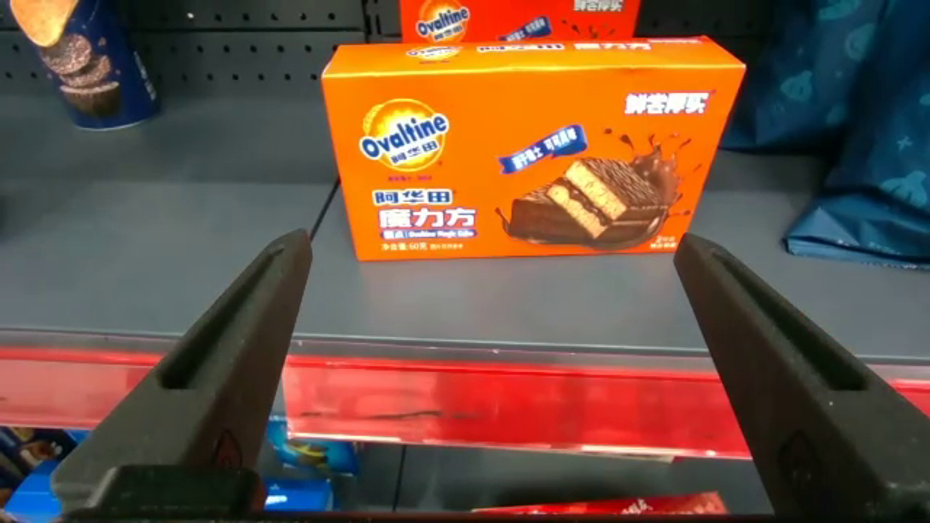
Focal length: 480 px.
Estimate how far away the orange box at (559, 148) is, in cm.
24.9
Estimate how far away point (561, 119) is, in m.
0.237
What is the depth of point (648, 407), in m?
0.232
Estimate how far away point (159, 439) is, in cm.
6.6
